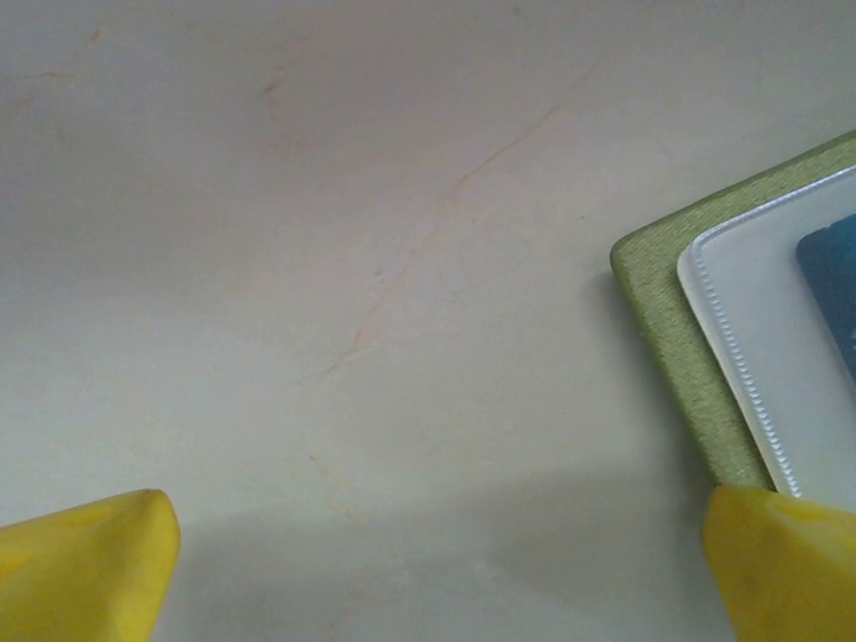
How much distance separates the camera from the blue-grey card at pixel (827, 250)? 92 mm.
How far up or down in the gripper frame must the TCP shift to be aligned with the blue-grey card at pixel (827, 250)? Up 43 mm.
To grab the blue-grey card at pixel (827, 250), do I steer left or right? Right.
